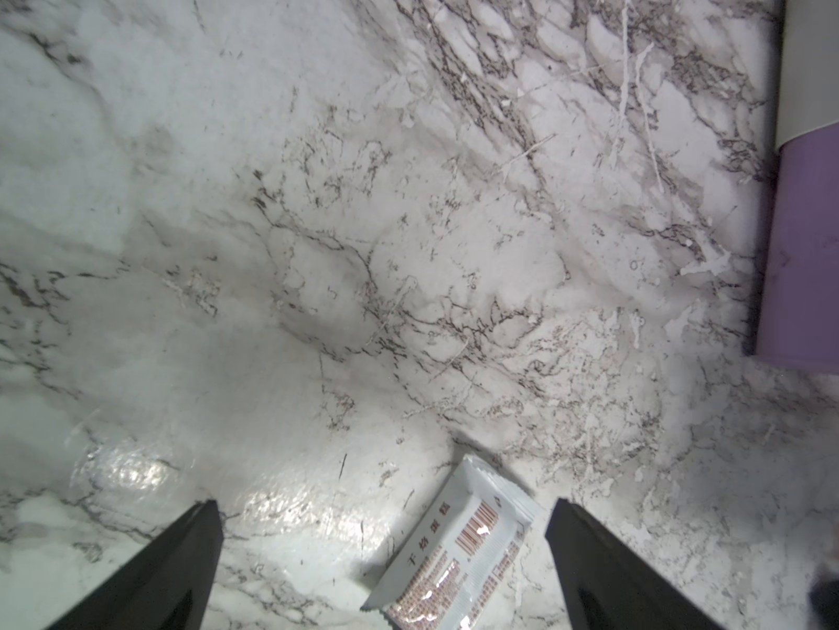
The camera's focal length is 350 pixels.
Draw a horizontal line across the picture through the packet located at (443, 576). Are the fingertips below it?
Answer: Nope.
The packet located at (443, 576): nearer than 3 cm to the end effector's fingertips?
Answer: Nope.
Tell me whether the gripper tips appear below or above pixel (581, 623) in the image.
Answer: Above.
